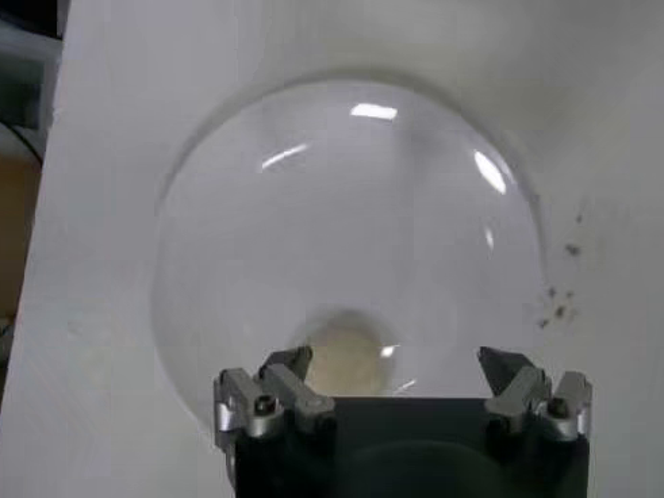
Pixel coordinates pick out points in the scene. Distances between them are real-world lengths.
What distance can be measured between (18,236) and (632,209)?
3.818 feet

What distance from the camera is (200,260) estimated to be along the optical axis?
353 mm

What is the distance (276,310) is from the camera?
366mm

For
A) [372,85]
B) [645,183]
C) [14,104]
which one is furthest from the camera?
[14,104]

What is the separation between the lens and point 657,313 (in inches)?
15.10

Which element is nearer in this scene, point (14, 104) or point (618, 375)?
point (618, 375)

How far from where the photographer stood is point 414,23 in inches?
14.32

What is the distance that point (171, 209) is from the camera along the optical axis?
34.2cm

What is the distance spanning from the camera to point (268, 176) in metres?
0.355

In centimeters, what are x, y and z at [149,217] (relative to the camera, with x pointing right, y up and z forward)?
(-14.3, 2.5, 36.3)

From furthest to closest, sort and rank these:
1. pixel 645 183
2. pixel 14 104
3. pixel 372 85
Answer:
pixel 14 104 → pixel 645 183 → pixel 372 85

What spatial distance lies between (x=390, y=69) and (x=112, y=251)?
0.266 metres

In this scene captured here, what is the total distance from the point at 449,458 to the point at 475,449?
10 mm

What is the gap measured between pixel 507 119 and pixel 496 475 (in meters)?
0.323

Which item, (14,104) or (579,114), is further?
(14,104)

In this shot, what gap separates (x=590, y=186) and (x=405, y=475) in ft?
1.151

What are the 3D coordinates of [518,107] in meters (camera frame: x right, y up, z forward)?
(0.162, 0.123, 0.370)

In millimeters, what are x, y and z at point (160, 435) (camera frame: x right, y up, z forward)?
(-138, -151, 372)

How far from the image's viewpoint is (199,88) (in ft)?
1.184

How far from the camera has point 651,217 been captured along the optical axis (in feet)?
1.243

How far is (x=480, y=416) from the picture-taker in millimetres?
148

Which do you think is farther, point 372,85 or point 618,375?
point 618,375

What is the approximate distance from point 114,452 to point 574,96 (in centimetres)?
48.9
